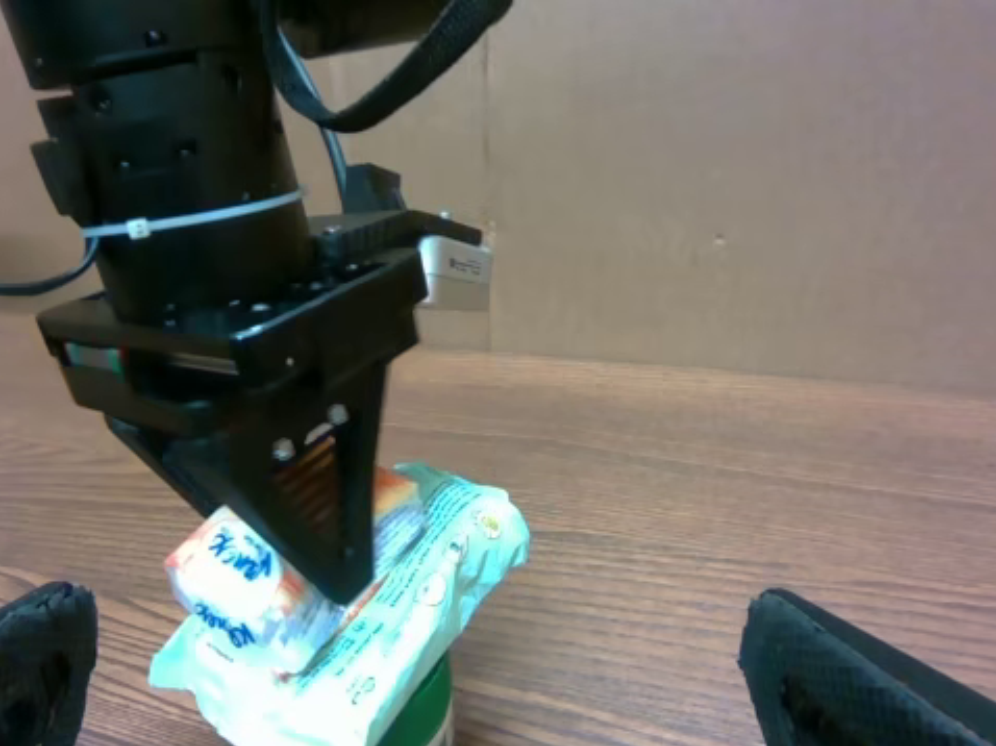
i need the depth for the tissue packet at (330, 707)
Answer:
~17.7 cm
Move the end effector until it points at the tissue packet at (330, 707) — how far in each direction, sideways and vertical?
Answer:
2.5 cm to the left, then 8.3 cm down
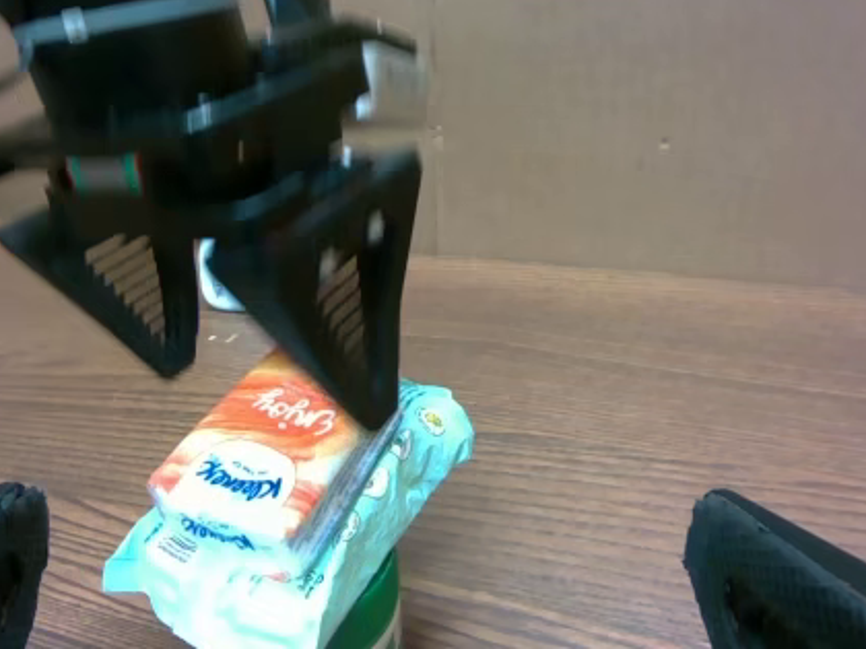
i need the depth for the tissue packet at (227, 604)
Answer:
~17.7 cm
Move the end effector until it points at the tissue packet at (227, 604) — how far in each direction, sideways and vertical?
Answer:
3.8 cm to the left, then 8.2 cm down
